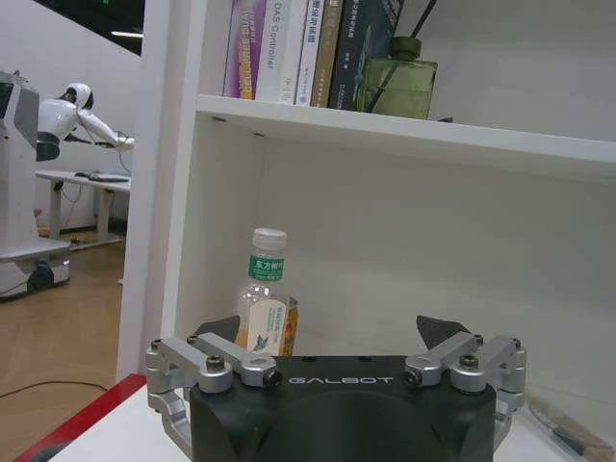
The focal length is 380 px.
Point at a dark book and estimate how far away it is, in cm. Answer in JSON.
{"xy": [369, 19], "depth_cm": 44.6}
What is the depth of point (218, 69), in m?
0.451
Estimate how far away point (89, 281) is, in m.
2.794
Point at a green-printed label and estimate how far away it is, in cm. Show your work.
Location: (264, 269)
Edge pixels: (250, 266), (282, 271)
Span in the image = √((282 − 250)² + (271 − 266)²) = 32 px
Physical span ≈ 3.8 cm
Distance from the camera = focal length × physical span ÷ span in the image = 380 × 3.8 ÷ 32 = 45.1 cm
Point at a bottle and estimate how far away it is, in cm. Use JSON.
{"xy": [397, 87], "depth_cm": 47.7}
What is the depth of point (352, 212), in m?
0.634
